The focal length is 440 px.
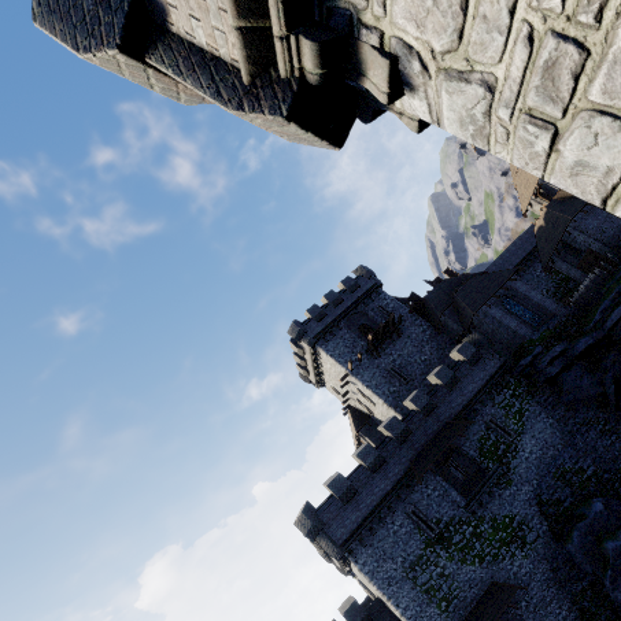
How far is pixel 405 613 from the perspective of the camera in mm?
25938

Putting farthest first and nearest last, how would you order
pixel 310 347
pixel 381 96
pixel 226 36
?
pixel 310 347, pixel 226 36, pixel 381 96

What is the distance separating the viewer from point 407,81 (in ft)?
10.7

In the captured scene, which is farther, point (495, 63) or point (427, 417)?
point (427, 417)

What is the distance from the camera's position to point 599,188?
2.69m

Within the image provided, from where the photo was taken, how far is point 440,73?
298cm

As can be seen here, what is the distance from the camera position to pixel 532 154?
2901 millimetres

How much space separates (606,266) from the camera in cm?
3608

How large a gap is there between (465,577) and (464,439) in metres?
9.37

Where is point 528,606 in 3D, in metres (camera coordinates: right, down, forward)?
(13.79, 18.72, 25.28)

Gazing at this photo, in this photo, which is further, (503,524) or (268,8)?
(503,524)

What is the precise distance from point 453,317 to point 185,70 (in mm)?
40073

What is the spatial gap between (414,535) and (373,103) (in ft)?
100

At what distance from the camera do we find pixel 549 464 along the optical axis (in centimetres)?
3008

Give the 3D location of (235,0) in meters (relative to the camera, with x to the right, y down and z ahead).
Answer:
(-0.53, -2.25, 3.49)

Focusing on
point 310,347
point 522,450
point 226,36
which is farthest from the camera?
point 310,347

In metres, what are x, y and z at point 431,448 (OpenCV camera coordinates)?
(8.97, 10.30, 30.98)

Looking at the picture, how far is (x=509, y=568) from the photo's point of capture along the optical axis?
26612 mm

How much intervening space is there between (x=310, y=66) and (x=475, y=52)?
4.29 ft

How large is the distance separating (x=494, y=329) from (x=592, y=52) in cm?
3838

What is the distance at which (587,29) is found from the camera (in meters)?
2.20

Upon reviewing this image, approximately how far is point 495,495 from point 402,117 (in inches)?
1247

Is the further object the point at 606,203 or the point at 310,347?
the point at 310,347
